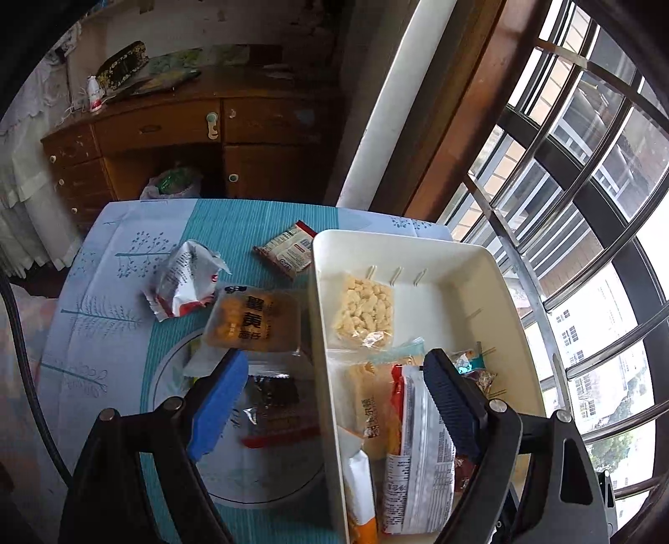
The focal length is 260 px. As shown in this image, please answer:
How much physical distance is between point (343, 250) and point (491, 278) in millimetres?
205

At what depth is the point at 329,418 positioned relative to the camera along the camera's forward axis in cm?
17.3

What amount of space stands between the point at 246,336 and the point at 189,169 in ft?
3.79

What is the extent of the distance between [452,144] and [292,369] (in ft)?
1.75

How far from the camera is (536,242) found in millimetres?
338

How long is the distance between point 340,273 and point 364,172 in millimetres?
384

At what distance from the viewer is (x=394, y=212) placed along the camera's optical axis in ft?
2.21

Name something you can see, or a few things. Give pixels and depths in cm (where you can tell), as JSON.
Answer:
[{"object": "white bin", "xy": [498, 293], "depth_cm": 28.9}, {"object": "table", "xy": [105, 301]}]

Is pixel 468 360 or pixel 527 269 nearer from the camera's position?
pixel 468 360

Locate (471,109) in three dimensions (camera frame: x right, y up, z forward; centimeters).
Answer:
(27.8, 35.3, 37.6)

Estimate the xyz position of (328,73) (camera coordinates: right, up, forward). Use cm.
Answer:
(-1.4, 72.0, 66.4)

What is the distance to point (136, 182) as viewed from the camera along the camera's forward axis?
2.752 ft

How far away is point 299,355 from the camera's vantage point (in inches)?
8.23

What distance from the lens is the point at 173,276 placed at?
0.746 feet

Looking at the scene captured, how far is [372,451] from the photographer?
197mm

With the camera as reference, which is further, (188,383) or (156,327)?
(156,327)

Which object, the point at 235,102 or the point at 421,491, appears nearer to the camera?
the point at 421,491

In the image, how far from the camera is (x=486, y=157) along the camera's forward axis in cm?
45.5
